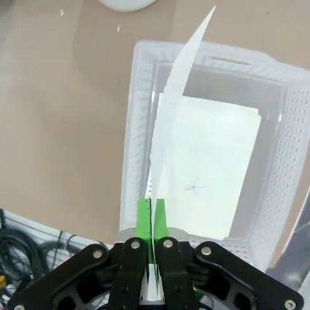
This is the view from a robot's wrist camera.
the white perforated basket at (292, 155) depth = 25 centimetres.
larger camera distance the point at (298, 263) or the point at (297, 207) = The point at (298, 263).
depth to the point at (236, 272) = 8 centimetres.
